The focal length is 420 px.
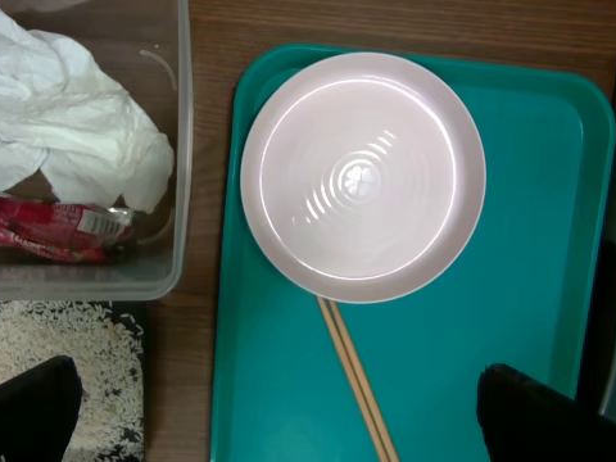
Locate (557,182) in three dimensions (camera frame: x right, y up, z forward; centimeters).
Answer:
(20.7, 4.0, 35.9)

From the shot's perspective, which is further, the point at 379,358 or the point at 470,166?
the point at 379,358

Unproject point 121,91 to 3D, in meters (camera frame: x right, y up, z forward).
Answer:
(-0.127, 0.095, 0.275)

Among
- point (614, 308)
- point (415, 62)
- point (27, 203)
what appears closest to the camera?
point (27, 203)

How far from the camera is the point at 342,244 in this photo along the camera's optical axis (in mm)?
334

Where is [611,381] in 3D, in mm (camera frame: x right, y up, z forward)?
(240, -120, 344)

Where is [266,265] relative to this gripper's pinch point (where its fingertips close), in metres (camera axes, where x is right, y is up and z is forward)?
(-0.027, 0.007, 0.237)

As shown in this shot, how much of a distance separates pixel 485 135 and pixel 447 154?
0.134 feet

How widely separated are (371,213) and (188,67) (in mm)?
179

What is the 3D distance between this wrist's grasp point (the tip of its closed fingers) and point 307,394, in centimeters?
27.2

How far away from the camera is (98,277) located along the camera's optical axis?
0.250 metres

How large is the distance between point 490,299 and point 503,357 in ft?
0.174

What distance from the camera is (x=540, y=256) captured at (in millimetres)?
363

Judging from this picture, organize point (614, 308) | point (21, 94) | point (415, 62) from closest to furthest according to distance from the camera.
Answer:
point (21, 94), point (415, 62), point (614, 308)

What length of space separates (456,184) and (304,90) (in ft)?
0.457

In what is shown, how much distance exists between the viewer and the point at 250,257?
330mm

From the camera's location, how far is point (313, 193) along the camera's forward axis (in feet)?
1.074

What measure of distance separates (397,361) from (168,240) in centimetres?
21.3

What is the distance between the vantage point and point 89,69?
279 millimetres

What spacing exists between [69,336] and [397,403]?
0.273 m

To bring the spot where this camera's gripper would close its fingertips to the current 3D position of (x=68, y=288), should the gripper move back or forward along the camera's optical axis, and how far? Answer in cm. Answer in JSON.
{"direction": "forward", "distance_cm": 13.1}

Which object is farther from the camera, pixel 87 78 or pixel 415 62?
pixel 415 62

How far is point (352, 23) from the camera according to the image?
0.326m

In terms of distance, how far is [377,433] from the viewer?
0.356 meters

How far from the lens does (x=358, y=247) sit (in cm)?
33.6

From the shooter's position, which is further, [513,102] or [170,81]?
[513,102]

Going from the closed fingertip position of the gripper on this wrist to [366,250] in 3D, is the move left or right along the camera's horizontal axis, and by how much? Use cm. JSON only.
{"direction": "right", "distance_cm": 5.3}
